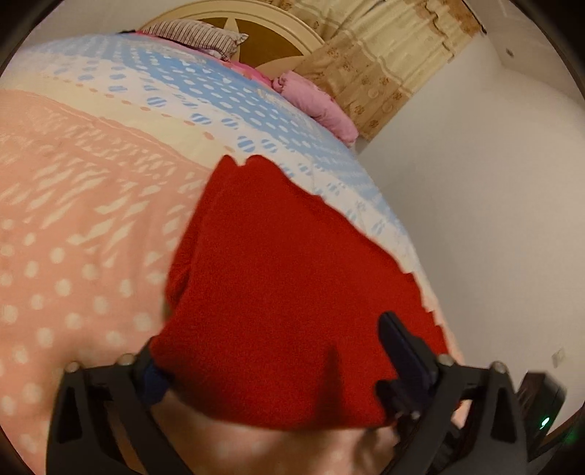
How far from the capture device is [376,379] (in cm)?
14.0

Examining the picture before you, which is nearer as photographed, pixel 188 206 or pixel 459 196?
pixel 188 206

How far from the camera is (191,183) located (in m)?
0.179

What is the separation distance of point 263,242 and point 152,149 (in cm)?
14.5

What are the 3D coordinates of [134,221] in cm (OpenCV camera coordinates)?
(-9.8, -1.9, 12.1)

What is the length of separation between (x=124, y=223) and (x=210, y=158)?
139mm

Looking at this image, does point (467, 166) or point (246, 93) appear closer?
point (246, 93)

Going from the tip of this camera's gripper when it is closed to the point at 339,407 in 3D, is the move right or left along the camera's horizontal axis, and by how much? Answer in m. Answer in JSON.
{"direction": "right", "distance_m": 0.033}

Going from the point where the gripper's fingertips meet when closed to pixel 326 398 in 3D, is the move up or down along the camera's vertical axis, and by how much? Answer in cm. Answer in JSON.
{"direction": "down", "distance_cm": 5.3}

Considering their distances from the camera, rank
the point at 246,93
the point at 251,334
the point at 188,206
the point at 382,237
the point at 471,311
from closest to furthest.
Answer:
the point at 251,334 → the point at 188,206 → the point at 382,237 → the point at 246,93 → the point at 471,311

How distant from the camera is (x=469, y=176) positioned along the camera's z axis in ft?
3.879

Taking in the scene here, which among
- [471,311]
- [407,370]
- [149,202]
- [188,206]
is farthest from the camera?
[471,311]

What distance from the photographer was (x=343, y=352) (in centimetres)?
13.9

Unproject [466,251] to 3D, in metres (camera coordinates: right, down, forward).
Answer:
(1.172, 0.006, 1.099)

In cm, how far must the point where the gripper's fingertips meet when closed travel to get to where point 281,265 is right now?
3.4

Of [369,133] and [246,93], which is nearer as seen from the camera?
[246,93]

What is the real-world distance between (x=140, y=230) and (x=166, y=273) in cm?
3.6

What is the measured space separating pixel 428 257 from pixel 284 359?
5.219 feet

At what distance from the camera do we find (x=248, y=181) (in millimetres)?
197

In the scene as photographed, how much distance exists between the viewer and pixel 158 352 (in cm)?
7.3

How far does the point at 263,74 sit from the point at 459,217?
5.476 feet

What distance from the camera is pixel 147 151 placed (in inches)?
6.47

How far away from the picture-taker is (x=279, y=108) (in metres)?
0.649

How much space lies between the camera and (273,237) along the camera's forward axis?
0.168 meters

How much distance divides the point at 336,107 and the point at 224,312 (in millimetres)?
1394

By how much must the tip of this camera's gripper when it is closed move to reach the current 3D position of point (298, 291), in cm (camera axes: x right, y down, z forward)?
(0.9, -0.7, 1.8)

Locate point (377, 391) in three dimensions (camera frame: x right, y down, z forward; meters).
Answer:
(0.068, 0.105, 0.132)
